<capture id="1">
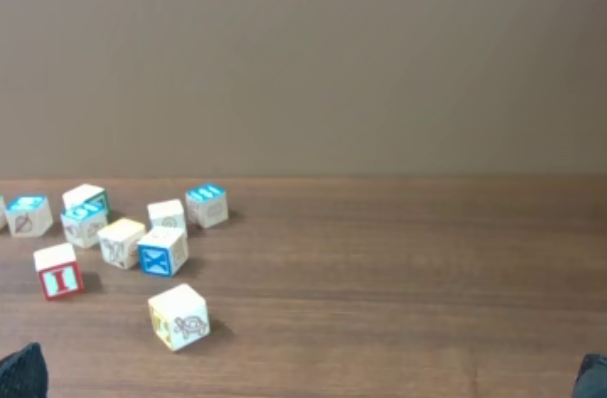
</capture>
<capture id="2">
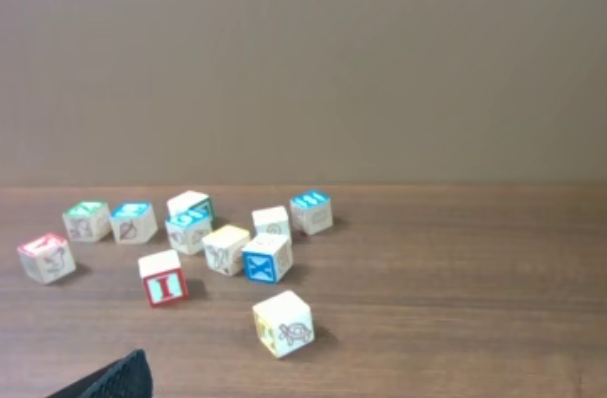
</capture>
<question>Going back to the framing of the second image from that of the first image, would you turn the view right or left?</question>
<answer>Left.</answer>
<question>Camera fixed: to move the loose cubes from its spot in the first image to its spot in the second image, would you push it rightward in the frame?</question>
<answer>Yes.</answer>
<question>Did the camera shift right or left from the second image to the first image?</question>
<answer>Right.</answer>
